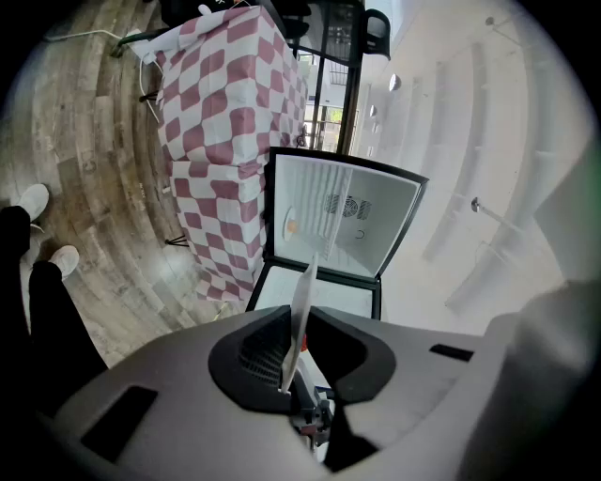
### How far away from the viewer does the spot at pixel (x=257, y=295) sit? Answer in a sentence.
It's roughly 43.9 centimetres from the lens.

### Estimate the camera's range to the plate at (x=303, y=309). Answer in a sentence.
It's roughly 9.8 centimetres from the lens.

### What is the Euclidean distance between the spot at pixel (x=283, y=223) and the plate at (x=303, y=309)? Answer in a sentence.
The distance is about 47.4 centimetres.

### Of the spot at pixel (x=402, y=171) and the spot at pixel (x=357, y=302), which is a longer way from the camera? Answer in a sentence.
The spot at pixel (x=357, y=302) is deeper.

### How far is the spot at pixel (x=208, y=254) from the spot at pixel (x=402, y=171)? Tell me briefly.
Straight line: 71.4 centimetres.

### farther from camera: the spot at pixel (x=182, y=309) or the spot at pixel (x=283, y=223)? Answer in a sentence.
The spot at pixel (x=182, y=309) is further.

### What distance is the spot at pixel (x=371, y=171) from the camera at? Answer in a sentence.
I'd estimate 33.3 centimetres.

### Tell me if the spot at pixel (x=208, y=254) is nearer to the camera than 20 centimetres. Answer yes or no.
No

